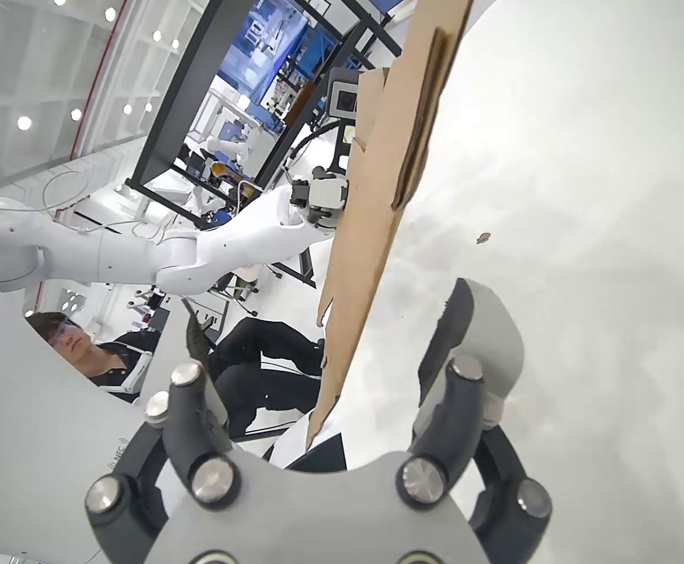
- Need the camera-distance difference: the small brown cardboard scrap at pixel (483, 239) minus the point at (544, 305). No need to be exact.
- 73 millimeters
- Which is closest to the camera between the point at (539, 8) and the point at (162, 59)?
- the point at (539, 8)
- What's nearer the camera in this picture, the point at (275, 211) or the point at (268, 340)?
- the point at (275, 211)
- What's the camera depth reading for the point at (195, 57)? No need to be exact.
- 705 millimeters
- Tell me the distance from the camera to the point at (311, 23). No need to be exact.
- 3245 millimeters
